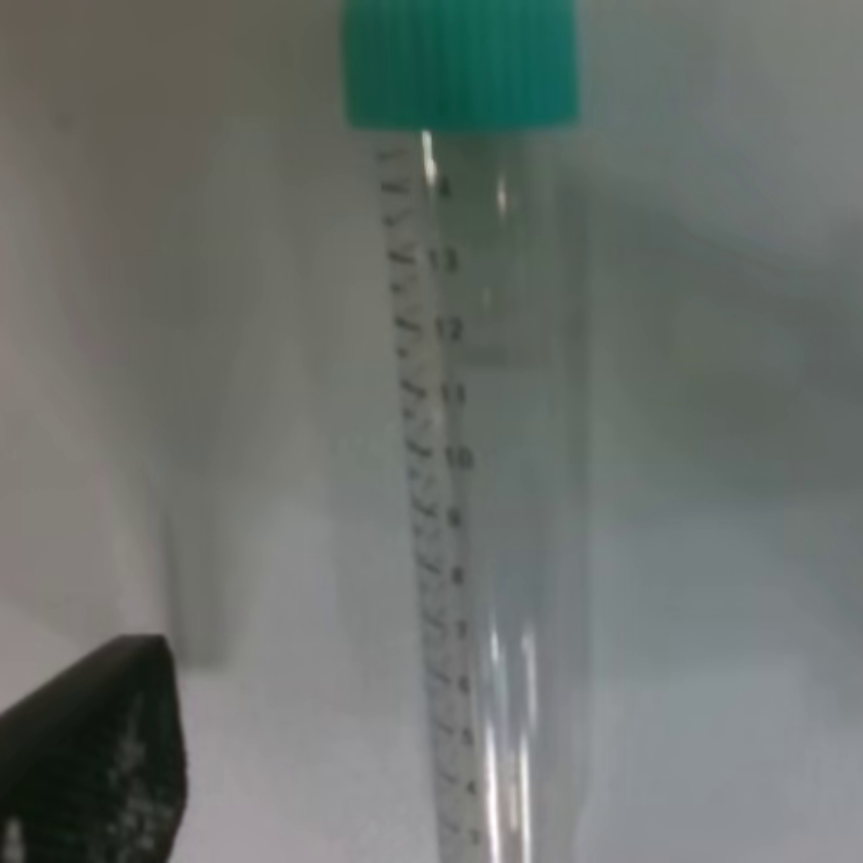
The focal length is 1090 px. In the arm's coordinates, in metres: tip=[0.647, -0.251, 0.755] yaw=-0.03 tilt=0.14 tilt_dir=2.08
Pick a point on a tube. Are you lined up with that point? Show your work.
Tube: pixel (491, 522)
Where the gripper would land: (581, 663)
Offset right in the image: about -0.011 m
Offset up in the image: about 0.018 m
Image right, in the arm's axes = (cos(yaw), sin(yaw)) = (cos(-0.03), sin(-0.03)) = (1.000, -0.030)
Image up, in the arm's axes = (-sin(yaw), cos(yaw)) = (0.030, 1.000)
Move = offset right * image right + offset up * image up = -0.011 * (1.000, -0.030) + 0.018 * (0.030, 1.000) = (-0.010, 0.018) m
New position = tip + move = (0.647, -0.251) + (-0.010, 0.018) = (0.637, -0.233) m
Length of the move = sqrt((-0.010)^2 + 0.018^2) = 0.021 m
Lined up (within 0.02 m)? 0.021 >= 0.02, so no
